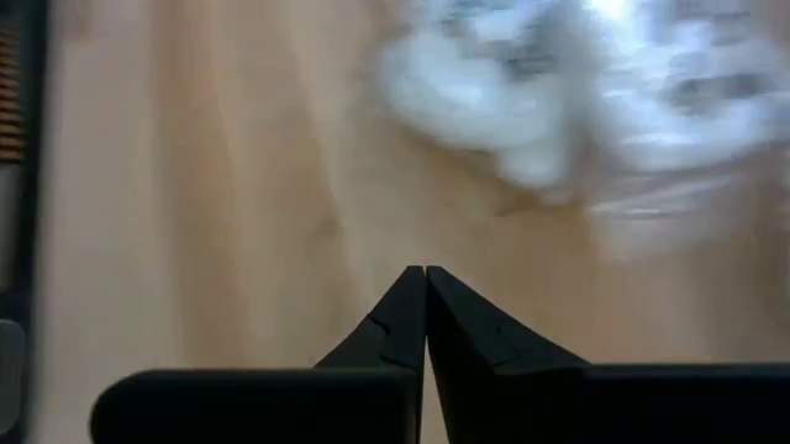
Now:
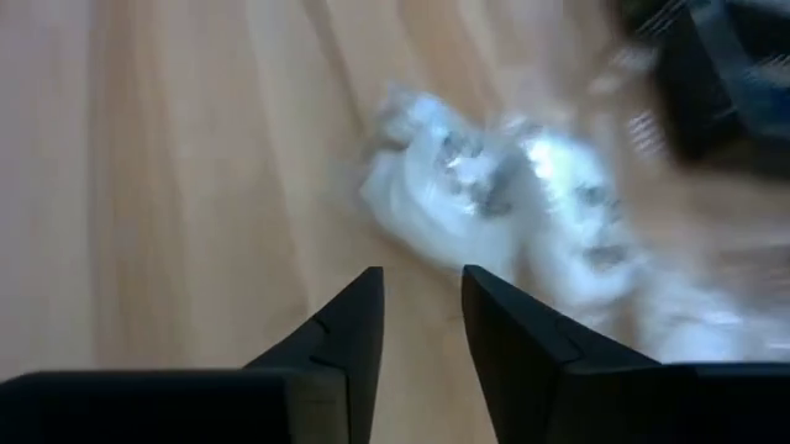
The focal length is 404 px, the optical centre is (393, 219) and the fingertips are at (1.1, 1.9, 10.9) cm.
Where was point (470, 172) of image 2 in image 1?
[494, 26]
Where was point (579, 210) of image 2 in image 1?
[653, 30]
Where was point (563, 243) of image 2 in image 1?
[624, 84]
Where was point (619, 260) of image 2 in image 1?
[745, 94]
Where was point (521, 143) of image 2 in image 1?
out of view
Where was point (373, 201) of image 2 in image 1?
[388, 93]
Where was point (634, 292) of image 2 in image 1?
[779, 140]
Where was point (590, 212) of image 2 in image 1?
[675, 32]
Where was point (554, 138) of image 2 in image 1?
out of view
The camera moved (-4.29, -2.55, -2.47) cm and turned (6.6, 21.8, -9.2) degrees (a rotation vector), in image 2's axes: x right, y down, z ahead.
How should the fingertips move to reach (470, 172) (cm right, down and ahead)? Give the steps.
In image 1: (494, 26)
Lens distortion: small
With the camera's turn undone = (494, 26) rotated by (-6.6, -21.8, 9.2) degrees = (361, 91)
Shift in x = 361 - 470 = -109 px
Pixels from centre = 361 - 393 = -32 px
Depth = (focal length · move right - pixels from centre · move ahead) / shift = (404 · (-4.29) - (-32) · (-2.47)) / (-109) = (-1733.16 - 79.04) / (-109) = -1812.2 / (-109) = 16.6 cm
Right of the camera = (x - centre x) · depth / focal length = (470 - 393) · 16.6 / 404 = 3.2 cm
Down from the camera = (y - centre y) · depth / focal length = (172 - 219) · 16.6 / 404 = -1.9 cm
From the fingertips = (right, down, depth) - fingertips = (3.2, -1.9, 16.6) - (1.1, 1.9, 10.9) = (2.1, -3.8, 5.7) cm
Would closing now pinch that exact spot? no
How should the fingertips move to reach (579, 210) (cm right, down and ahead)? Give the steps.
In image 1: (653, 30)
Lens distortion: small
With the camera's turn undone = (653, 30) rotated by (-6.6, -21.8, 9.2) degrees = (484, 132)
Shift in x = 484 - 579 = -95 px
Pixels from centre = 484 - 393 = 91 px
Depth = (focal length · move right - pixels from centre · move ahead) / shift = (404 · (-4.29) - 91 · (-2.47)) / (-95) = (-1733.16 - (-224.77)) / (-95) = -1508.39 / (-95) = 15.9 cm
Right of the camera = (x - centre x) · depth / focal length = (579 - 393) · 15.9 / 404 = 7.3 cm
Down from the camera = (y - centre y) · depth / focal length = (210 - 219) · 15.9 / 404 = -0.4 cm
From the fingertips = (right, down, depth) - fingertips = (7.3, -0.4, 15.9) - (1.1, 1.9, 10.9) = (6.2, -2.3, 5.0) cm
Would closing now pinch that exact spot? no
